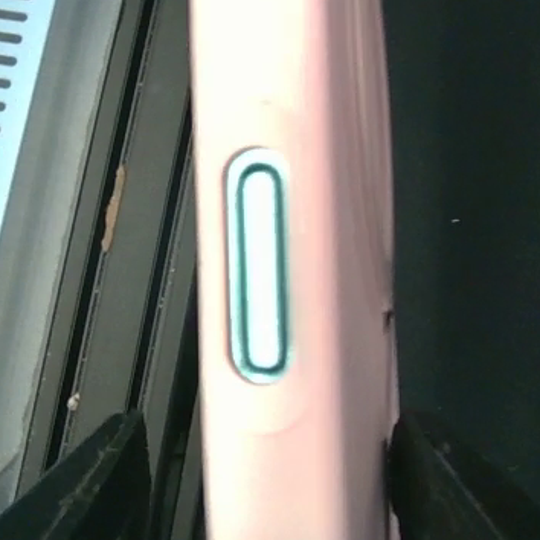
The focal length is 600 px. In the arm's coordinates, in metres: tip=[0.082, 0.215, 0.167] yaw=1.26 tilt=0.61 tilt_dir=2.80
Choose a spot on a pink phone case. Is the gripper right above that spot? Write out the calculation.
Pink phone case: pixel (287, 35)
Spot straight below the gripper: (270, 442)
Gap right in the image ≈ 0.002 m
Gap up in the image ≈ 0.052 m
Image right, in the arm's axes = (cos(yaw), sin(yaw)) = (cos(1.26), sin(1.26)) = (0.306, 0.952)
Image up, in the arm's axes = (-sin(yaw), cos(yaw)) = (-0.952, 0.306)
Move = gap right × image right + gap up × image up = 0.002 × (0.306, 0.952) + 0.052 × (-0.952, 0.306) = (-0.049, 0.018) m
New position = tip + move = (0.082, 0.215) + (-0.049, 0.018) = (0.033, 0.233) m
Length of the move = √((-0.049)² + 0.018²) = 0.052 m
Lined up (within 0.02 m)? 0.052 ≥ 0.02, so no
